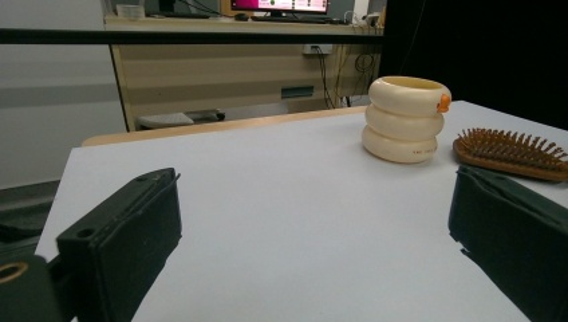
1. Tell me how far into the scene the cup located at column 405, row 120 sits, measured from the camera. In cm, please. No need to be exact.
36 cm.
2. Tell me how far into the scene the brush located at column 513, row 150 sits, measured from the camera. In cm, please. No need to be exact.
37 cm.
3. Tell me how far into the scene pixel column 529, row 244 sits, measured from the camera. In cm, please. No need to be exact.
7 cm.
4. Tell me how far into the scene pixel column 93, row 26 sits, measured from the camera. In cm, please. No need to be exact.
114 cm.
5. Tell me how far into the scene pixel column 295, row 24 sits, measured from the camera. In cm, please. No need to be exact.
154 cm.
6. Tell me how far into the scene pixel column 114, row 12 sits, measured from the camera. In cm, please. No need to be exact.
125 cm.
